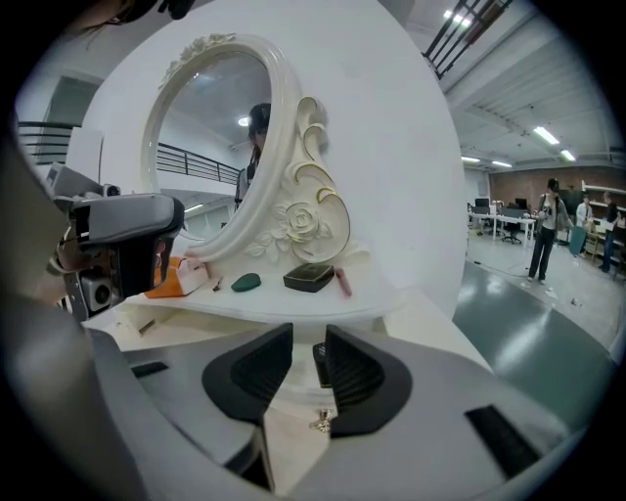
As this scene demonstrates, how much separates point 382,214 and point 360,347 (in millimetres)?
258

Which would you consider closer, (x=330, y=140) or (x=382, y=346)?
(x=382, y=346)

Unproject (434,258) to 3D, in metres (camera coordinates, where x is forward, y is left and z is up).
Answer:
(0.276, -0.272, -0.022)

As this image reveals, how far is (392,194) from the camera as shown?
0.254 meters

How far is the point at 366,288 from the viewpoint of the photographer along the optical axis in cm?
18.9

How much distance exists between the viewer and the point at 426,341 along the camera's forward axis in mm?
168

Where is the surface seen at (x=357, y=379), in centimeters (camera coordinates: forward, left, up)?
(6.6, -2.5, -7.4)

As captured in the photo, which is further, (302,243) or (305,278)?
(302,243)

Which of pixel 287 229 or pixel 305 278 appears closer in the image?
pixel 305 278

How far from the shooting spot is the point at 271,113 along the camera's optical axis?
0.201 metres

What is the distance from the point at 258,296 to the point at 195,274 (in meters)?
0.175

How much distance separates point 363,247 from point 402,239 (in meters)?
0.097

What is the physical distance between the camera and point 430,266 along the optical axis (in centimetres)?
28.2

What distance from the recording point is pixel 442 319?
197 mm

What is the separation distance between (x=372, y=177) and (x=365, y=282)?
191mm

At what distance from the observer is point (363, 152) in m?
0.238

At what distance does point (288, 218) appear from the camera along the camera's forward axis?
24.5 centimetres

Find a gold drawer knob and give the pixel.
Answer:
[321, 422]
